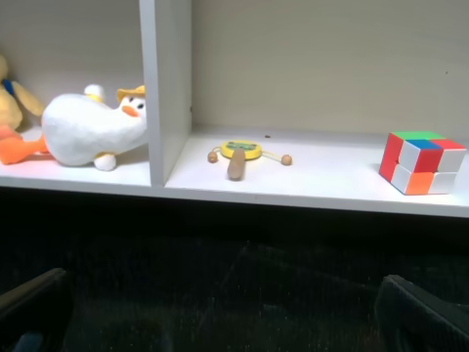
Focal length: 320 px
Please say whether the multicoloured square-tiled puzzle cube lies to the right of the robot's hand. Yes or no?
Yes
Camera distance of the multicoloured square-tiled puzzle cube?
In camera coordinates, the multicoloured square-tiled puzzle cube has a depth of 11.6 inches.
